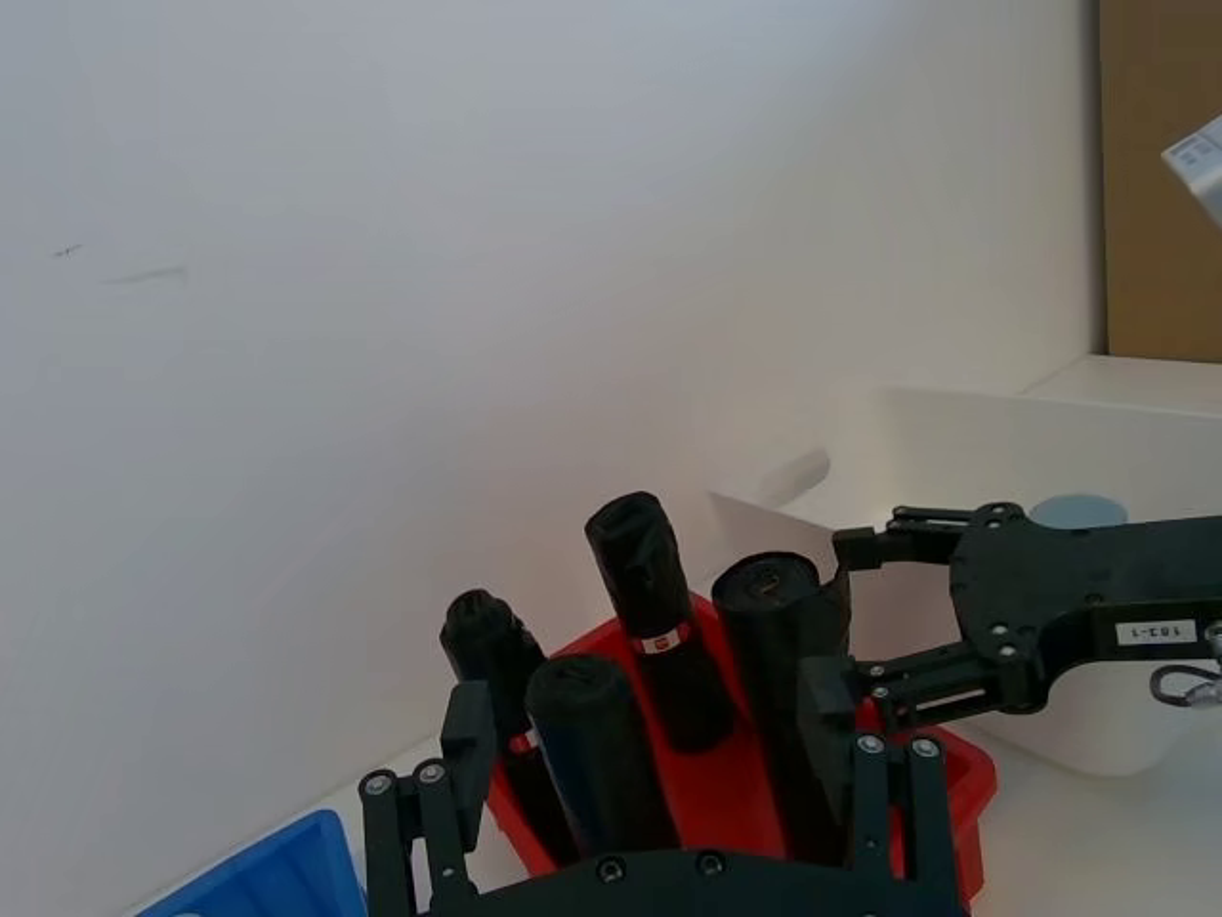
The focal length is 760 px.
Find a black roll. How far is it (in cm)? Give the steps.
Location: (631, 533)
Opposite edges: (628, 636), (692, 612)
Span in pixels = sqrt((692 - 628)**2 + (636 - 612)**2) = 68 px
Real span ~ 3.8 cm
Distance from the camera = focal length * real span / span in pixels = 760 * 3.8 / 68 = 42.5 cm
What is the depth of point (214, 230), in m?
0.423
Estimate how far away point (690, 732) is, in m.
0.440
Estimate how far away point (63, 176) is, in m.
0.387
